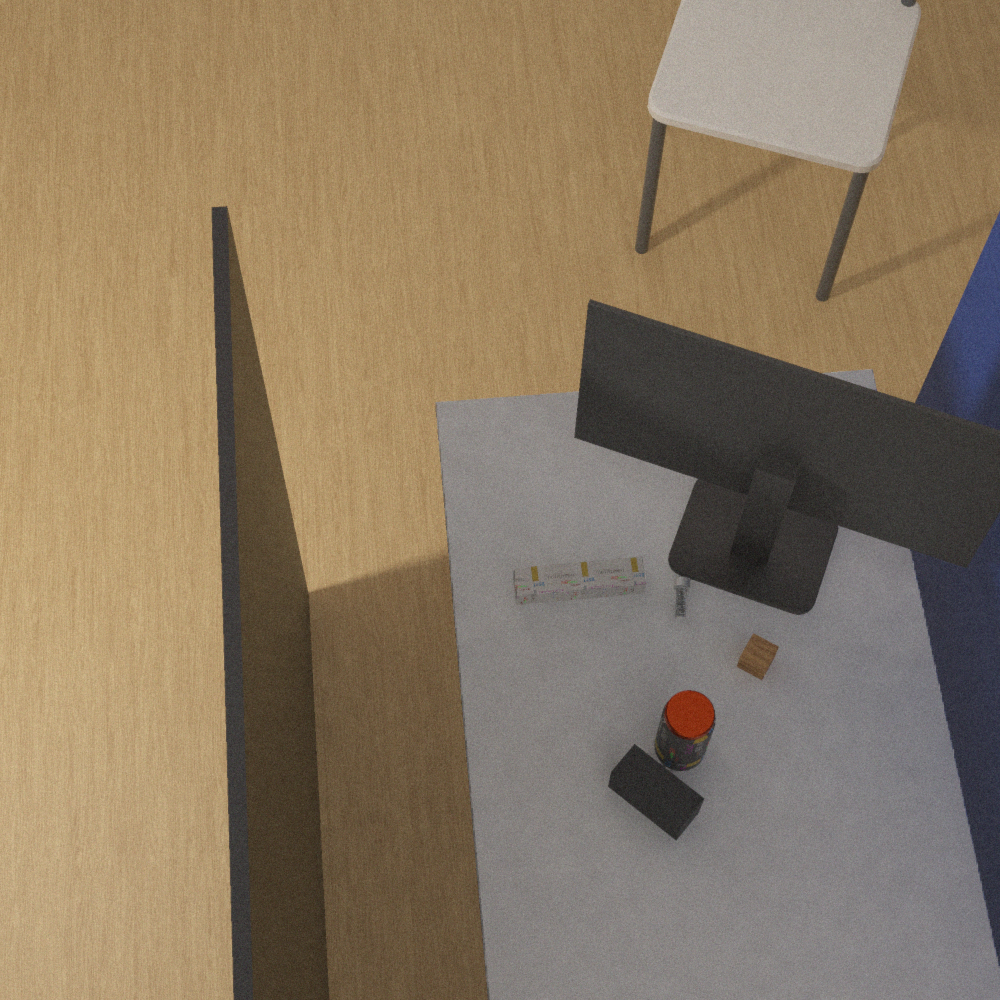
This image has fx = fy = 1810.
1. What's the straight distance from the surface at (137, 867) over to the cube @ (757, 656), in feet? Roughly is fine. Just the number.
4
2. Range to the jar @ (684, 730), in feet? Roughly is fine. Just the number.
8
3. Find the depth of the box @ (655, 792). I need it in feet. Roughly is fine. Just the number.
8
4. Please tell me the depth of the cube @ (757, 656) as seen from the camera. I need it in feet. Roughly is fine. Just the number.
8
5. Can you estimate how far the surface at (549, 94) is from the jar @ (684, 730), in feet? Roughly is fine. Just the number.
6
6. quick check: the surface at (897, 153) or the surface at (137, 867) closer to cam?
surface at (137, 867)
